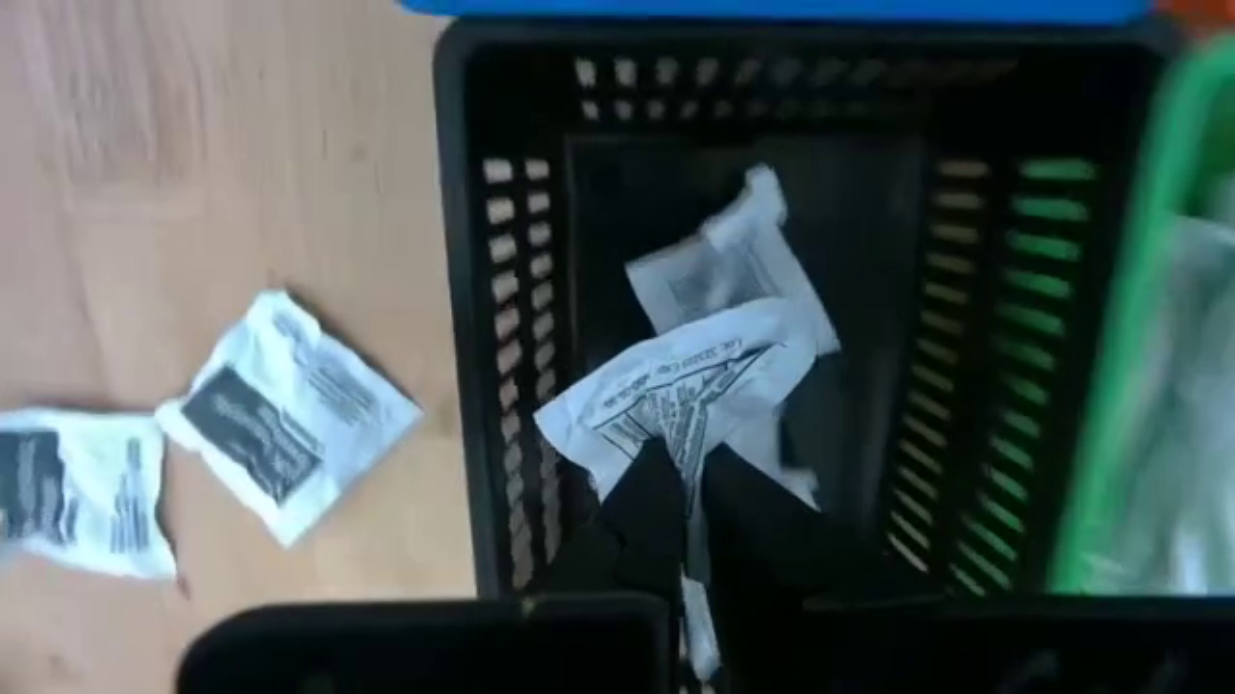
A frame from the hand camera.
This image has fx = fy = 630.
Of the small white packet at (80, 459) or the white printed packet at (290, 415), which would a right-moving sweep hit last? Format: JSON Answer: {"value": "the white printed packet"}
Where should a robot be, right or left of the small white packet at (80, 459), to pull it away from the side edge of the picture it's nearest? Format: JSON Answer: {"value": "right"}
If the white printed packet at (290, 415) were dragged vertically to the bottom of the photo, would the bottom-right quarter contain it? Format: JSON Answer: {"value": "no"}
